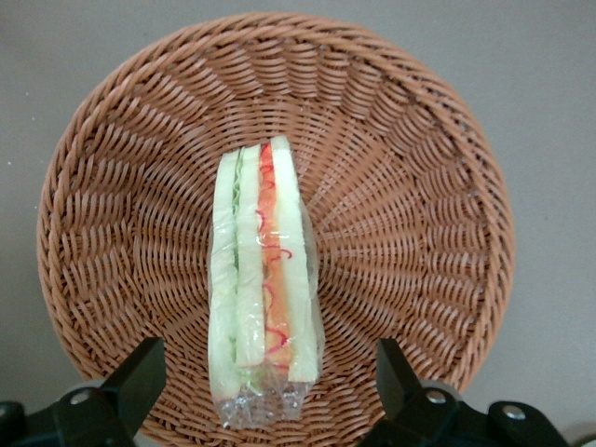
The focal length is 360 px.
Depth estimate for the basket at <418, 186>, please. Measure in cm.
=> It's roughly 25 centimeters from the lens.
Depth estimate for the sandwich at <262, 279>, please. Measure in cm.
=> It's roughly 17 centimeters from the lens.
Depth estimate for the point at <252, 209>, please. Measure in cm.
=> It's roughly 19 centimeters from the lens.
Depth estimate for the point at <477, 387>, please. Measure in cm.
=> It's roughly 30 centimeters from the lens.
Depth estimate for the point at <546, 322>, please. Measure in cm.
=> It's roughly 29 centimeters from the lens.
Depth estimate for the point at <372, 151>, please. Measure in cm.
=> It's roughly 25 centimeters from the lens.
